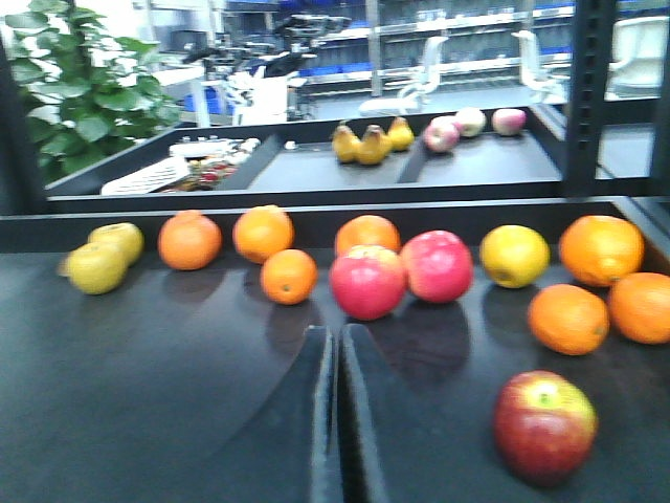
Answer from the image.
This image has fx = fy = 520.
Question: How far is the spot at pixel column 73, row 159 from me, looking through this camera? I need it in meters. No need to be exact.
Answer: Looks like 2.38 meters.

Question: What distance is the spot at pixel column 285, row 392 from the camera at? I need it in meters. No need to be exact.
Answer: The spot at pixel column 285, row 392 sits about 0.09 meters away.

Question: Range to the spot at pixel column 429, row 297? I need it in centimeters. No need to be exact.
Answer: I'd say 65 centimeters.

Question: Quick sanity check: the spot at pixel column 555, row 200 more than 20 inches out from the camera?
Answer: yes

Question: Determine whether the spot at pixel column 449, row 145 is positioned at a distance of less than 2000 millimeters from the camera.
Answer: yes

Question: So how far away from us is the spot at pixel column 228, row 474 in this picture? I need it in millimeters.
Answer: It's about 63 millimeters away.

